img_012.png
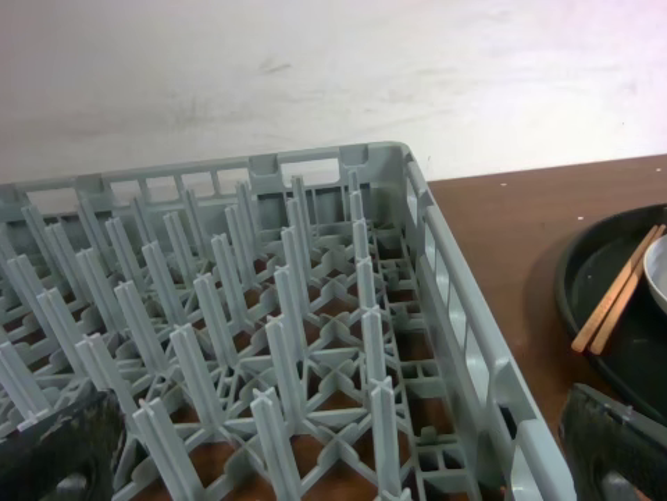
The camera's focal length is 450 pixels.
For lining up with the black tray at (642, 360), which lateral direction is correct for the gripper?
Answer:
Right
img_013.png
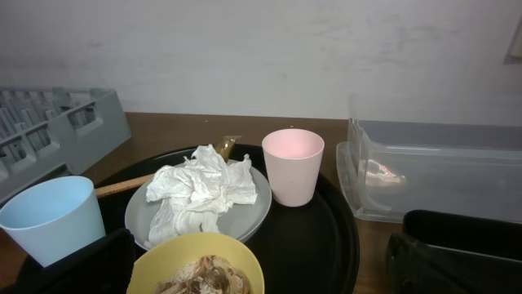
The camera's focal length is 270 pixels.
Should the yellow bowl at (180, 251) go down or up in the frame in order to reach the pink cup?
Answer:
Up
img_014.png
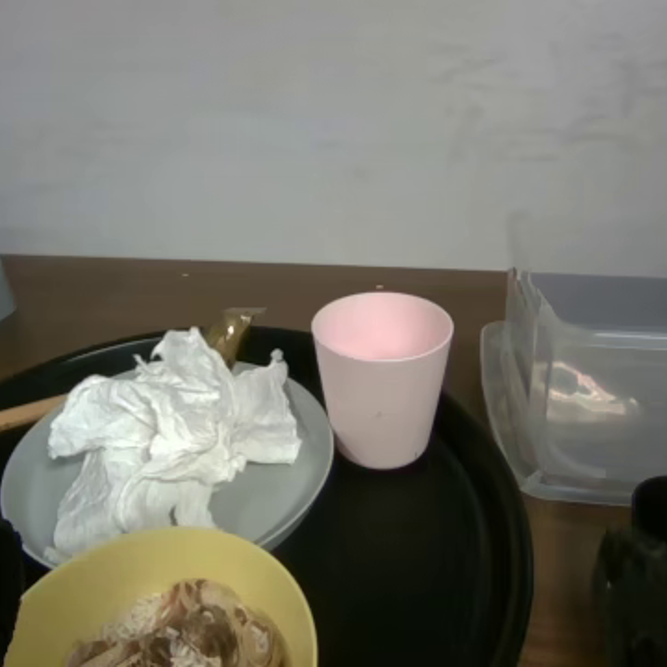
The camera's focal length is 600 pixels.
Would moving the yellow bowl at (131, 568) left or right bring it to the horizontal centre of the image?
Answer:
Right
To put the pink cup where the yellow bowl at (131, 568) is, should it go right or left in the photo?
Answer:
Left
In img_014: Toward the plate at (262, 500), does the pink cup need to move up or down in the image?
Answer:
Down
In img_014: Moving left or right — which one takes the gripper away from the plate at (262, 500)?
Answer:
Right
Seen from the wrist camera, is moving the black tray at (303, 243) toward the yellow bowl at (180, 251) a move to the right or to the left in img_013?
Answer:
Left
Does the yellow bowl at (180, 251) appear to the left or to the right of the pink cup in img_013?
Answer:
Left
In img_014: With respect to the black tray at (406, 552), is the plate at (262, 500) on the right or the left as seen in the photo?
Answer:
Left
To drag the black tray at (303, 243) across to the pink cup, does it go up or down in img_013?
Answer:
Up
